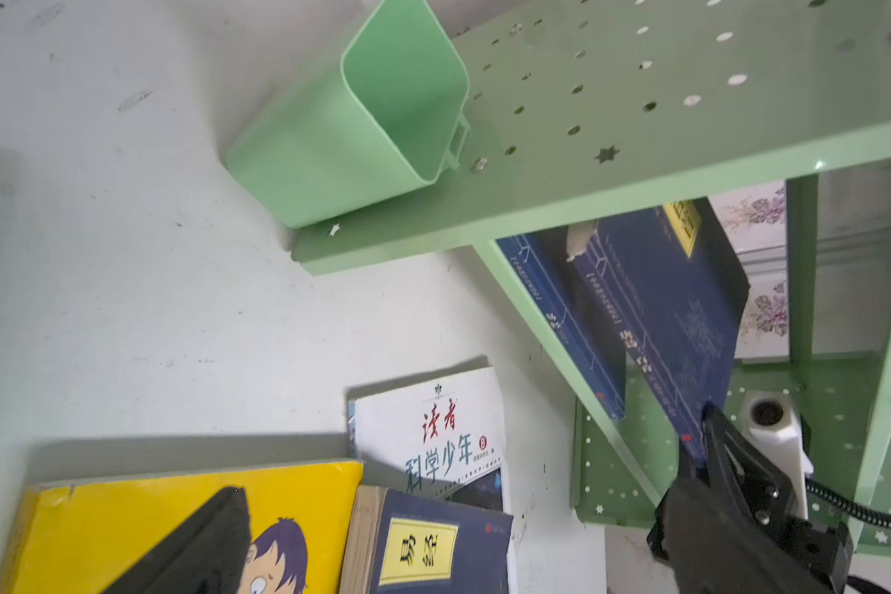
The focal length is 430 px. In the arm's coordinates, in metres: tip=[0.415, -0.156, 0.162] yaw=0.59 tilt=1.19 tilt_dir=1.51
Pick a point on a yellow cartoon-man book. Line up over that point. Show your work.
Yellow cartoon-man book: at (88, 527)
Going straight down, the gripper lands at: (151, 482)
Error right in the image ≈ -0.016 m
Error up in the image ≈ -0.012 m
Image right, in the arm's axes = (cos(yaw), sin(yaw)) = (cos(0.59), sin(0.59)) = (0.831, 0.556)
Image up, in the arm's axes = (-sin(yaw), cos(yaw)) = (-0.556, 0.831)
Move = error right × image right + error up × image up = -0.016 × (0.831, 0.556) + (-0.012) × (-0.556, 0.831) = (-0.007, -0.019) m
New position = tip + move = (0.415, -0.156) + (-0.007, -0.019) = (0.408, -0.175) m
Length of the move = √((-0.007)² + (-0.019)²) = 0.02025 m
Lined up to begin with (within 0.02 m)? 0.02025 ≥ 0.02, so no
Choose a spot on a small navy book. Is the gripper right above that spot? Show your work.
Small navy book: at (554, 284)
Going straight down, the gripper lands at: (151, 482)
Error right in the image ≈ 0.118 m
Error up in the image ≈ 0.083 m
Image right, in the arm's axes = (cos(yaw), sin(yaw)) = (cos(0.59), sin(0.59)) = (0.831, 0.556)
Image up, in the arm's axes = (-sin(yaw), cos(yaw)) = (-0.556, 0.831)
Move = error right × image right + error up × image up = 0.118 × (0.831, 0.556) + 0.083 × (-0.556, 0.831) = (0.052, 0.135) m
New position = tip + move = (0.415, -0.156) + (0.052, 0.135) = (0.467, -0.021) m
Length of the move = √(0.052² + 0.135²) = 0.145 m
Lined up (within 0.02 m)? 0.145 ≥ 0.02, so no
